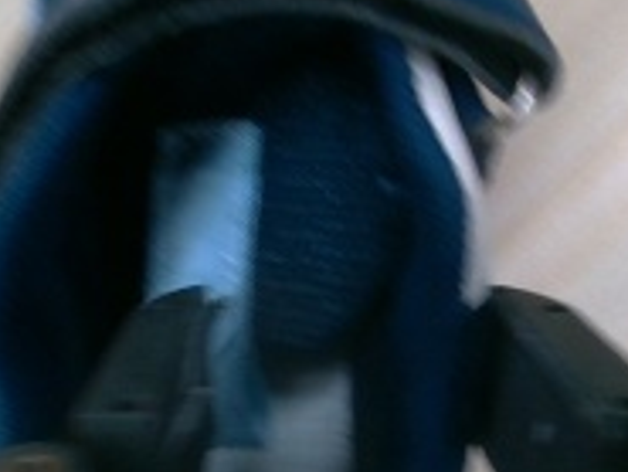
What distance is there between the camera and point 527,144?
0.180 meters

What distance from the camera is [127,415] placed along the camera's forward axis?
7.3cm

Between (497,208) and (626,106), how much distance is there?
0.127 feet

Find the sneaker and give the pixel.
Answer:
(307, 181)

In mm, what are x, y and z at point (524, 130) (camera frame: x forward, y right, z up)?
(180, 50, 25)

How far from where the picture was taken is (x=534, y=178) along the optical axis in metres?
0.180

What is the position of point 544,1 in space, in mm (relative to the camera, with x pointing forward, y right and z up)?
(181, 54, 55)

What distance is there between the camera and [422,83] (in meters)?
0.095

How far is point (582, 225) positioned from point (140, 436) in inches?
5.39

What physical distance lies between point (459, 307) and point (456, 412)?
1.6cm

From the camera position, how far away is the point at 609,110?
181 millimetres

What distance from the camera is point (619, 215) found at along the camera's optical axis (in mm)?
179

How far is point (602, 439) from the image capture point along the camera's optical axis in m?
0.071

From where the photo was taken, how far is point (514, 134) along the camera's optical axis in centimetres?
17.9

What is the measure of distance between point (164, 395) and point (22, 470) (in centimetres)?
1.6
